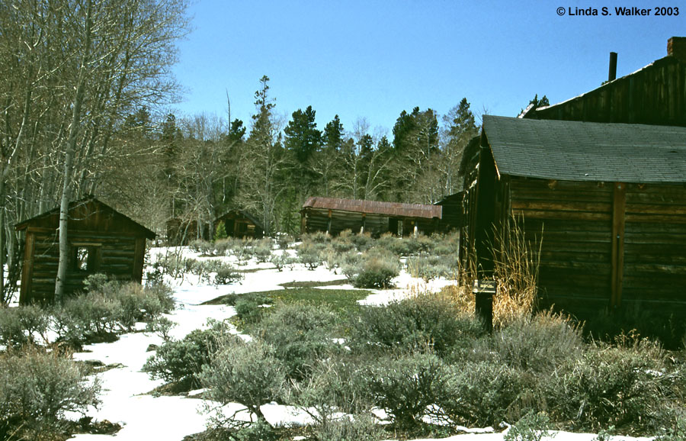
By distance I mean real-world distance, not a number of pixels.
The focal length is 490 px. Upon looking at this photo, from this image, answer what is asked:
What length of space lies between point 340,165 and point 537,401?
51.2 meters

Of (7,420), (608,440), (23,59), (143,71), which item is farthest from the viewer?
(143,71)

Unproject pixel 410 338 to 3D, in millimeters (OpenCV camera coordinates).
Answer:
(790, 1379, 5746)

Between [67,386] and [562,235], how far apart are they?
26.6ft

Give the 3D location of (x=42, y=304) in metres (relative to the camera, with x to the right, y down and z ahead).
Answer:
(-7.57, 2.10, 12.36)

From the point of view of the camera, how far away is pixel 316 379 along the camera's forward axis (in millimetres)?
4551

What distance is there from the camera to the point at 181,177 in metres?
47.2

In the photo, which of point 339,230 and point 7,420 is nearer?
point 7,420

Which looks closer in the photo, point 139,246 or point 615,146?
point 615,146

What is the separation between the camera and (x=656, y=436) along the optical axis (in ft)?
13.0

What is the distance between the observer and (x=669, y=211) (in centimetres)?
896

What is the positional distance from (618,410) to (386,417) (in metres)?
2.12

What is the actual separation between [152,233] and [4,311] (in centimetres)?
535

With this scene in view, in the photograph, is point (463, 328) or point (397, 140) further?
point (397, 140)

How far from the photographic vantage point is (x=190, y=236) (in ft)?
139

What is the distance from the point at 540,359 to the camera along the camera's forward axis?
5285 millimetres

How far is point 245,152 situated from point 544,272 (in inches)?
1661

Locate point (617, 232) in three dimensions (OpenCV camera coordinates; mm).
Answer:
(5027, 216, 8977)

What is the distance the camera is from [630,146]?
10.3 m

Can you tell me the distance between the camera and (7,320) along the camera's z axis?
331 inches

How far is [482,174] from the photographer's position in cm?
1078

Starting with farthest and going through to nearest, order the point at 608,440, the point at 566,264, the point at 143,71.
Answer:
1. the point at 143,71
2. the point at 566,264
3. the point at 608,440

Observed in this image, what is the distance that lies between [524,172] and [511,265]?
1608 millimetres
